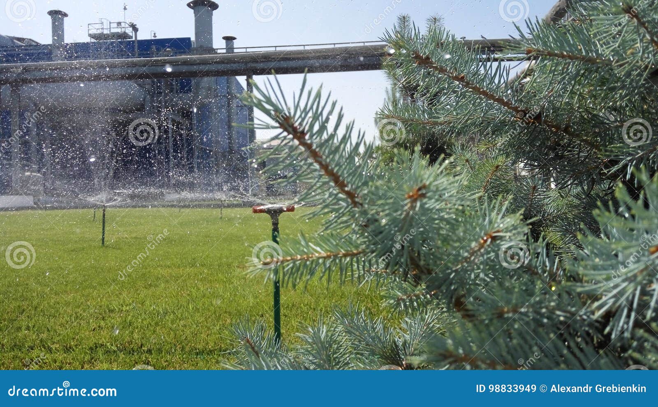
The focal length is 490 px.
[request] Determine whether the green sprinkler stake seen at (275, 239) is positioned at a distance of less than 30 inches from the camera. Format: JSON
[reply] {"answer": false}
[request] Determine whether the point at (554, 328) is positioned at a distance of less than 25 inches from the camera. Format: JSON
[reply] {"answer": false}
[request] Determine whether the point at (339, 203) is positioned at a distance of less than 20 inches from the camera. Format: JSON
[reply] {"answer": false}
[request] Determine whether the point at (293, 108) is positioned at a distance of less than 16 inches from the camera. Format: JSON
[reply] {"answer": false}
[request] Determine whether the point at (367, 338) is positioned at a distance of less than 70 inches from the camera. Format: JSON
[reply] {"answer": true}
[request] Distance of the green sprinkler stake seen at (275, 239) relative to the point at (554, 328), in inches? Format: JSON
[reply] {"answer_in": 49.6}
